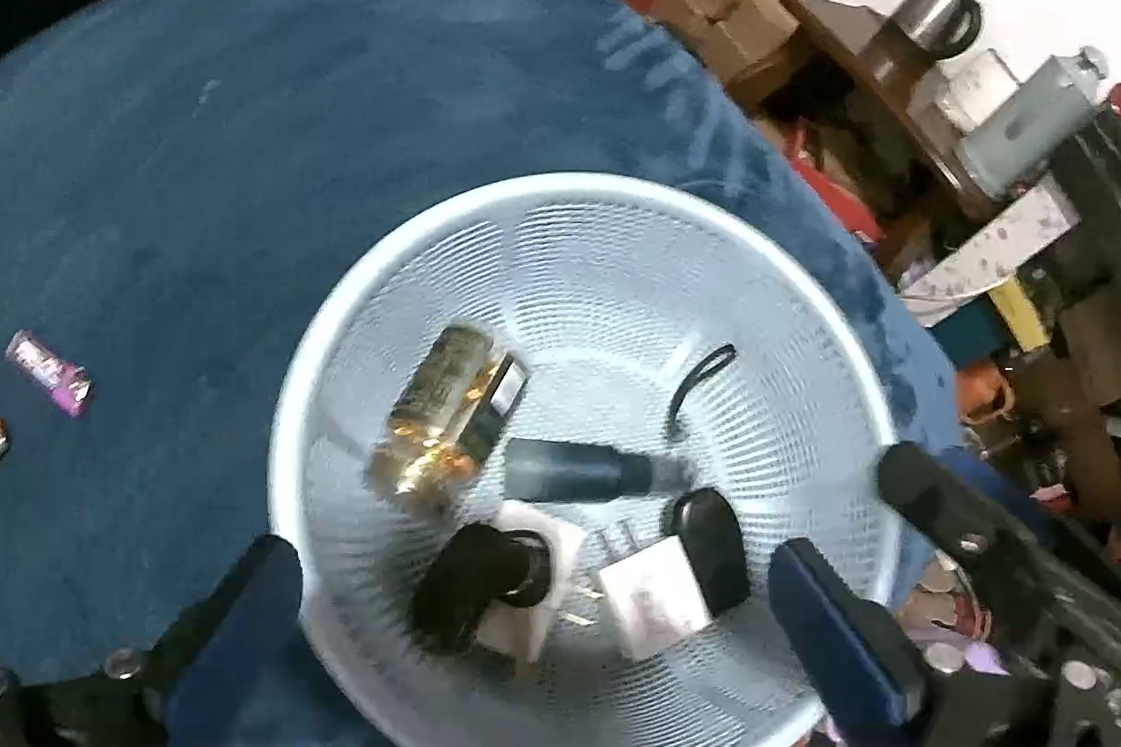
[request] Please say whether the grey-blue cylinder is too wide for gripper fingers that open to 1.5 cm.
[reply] yes
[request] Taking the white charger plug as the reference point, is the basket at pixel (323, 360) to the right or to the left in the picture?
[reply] left
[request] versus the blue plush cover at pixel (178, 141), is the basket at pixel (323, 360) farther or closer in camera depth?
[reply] closer
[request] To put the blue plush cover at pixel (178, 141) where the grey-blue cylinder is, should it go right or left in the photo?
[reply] right
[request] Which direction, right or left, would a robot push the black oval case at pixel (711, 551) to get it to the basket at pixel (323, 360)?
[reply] left
